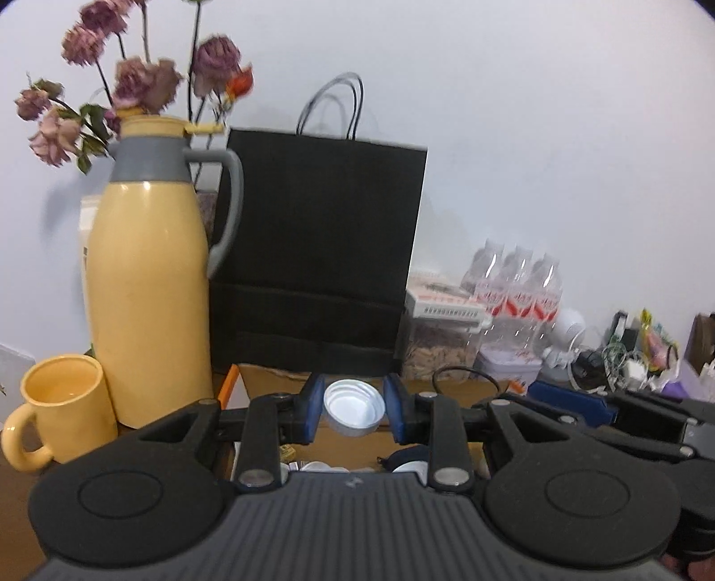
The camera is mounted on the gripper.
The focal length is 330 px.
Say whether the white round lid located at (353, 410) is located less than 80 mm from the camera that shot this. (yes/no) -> no
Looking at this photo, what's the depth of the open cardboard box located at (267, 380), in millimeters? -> 333 mm
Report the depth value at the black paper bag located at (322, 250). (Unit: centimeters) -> 40.8 cm
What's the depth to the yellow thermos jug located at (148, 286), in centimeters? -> 25.5 cm
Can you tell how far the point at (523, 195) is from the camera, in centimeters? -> 51.7 cm
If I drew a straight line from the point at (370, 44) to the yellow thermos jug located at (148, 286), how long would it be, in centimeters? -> 48.1 cm
